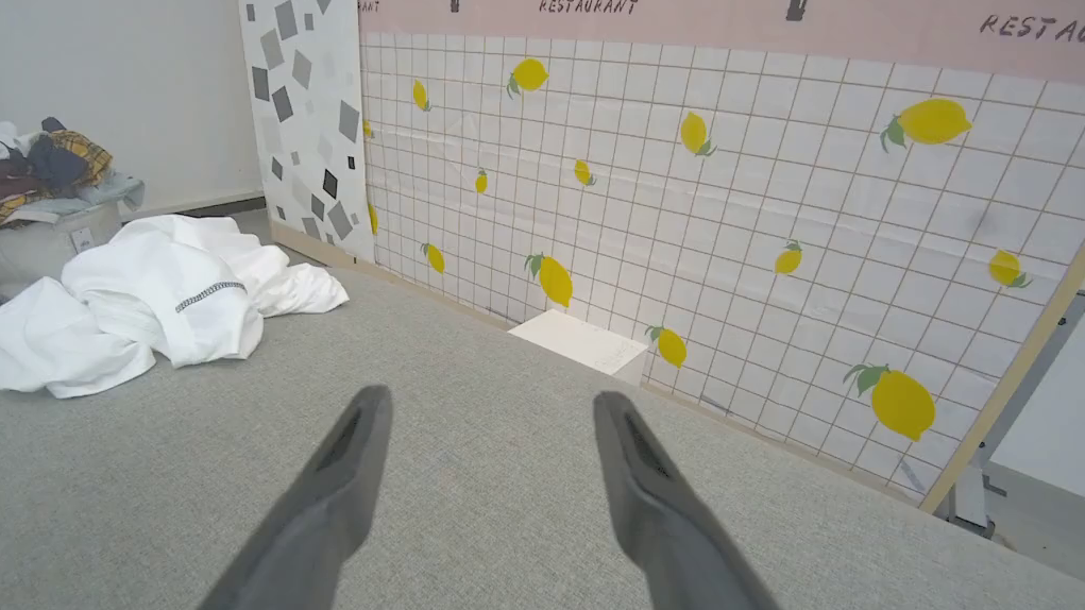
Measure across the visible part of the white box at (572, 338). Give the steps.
Actual size ≈ 23.4 cm
Opposite edges: (526, 321), (643, 366)
Apparent size = √((643 − 526)² + (366 − 321)²) = 125 px
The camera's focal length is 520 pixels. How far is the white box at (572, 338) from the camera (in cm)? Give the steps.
Distance from the camera = focal length × actual size ÷ apparent size = 520 × 23.4 ÷ 125 = 97.3 cm
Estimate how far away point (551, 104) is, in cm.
91.6
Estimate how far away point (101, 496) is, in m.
0.30
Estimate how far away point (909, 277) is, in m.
0.66
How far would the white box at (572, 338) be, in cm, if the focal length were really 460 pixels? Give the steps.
Distance from the camera = focal length × actual size ÷ apparent size = 460 × 23.4 ÷ 125 = 86.1 cm
